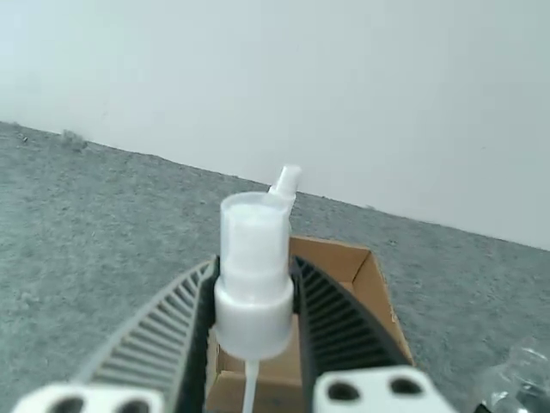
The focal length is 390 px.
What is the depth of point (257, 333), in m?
0.116
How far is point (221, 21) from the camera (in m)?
0.409
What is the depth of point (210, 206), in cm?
46.4
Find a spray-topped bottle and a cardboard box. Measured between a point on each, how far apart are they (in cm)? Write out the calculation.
Spray-topped bottle: pixel (254, 288), depth ≈ 11.2 cm
Cardboard box: pixel (350, 264), depth ≈ 40.9 cm
Difference in the image plane ≈ 9.3 cm
Depth difference = 40.9 − 11.2 = 29.7 cm
Straight-line distance = √(difference in the image plane² + depth difference²) = √(9.3² + 29.7²) = 31.1 cm
